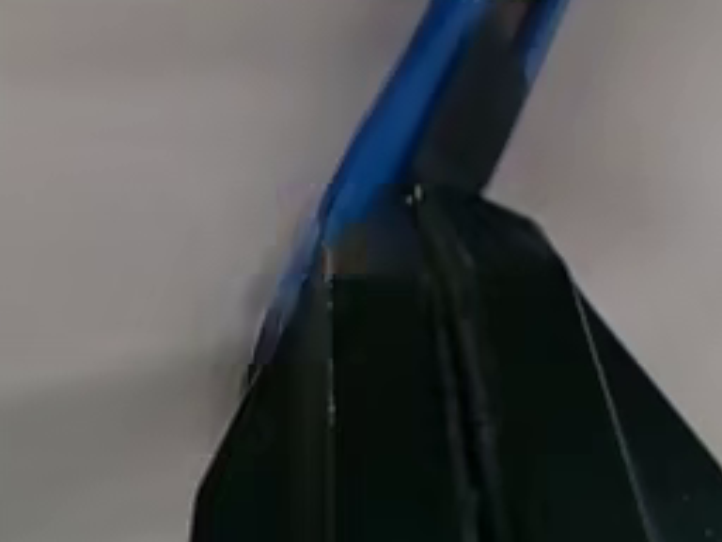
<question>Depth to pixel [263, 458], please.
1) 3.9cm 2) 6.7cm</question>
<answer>2) 6.7cm</answer>
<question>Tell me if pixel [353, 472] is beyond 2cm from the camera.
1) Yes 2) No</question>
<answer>1) Yes</answer>
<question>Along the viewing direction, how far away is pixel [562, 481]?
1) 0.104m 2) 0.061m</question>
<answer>2) 0.061m</answer>
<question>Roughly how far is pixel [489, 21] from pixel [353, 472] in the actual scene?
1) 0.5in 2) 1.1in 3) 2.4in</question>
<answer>3) 2.4in</answer>
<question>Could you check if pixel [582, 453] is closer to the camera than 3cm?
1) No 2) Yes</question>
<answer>1) No</answer>
